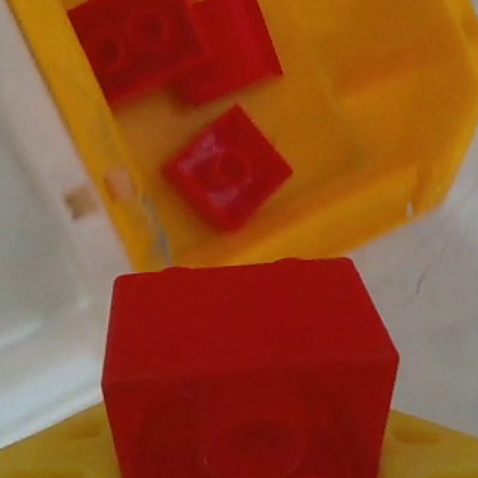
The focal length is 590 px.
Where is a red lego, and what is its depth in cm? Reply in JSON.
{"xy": [248, 381], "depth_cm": 6.3}
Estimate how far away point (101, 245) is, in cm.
13.7
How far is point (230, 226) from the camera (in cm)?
20.6
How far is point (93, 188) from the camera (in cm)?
13.6
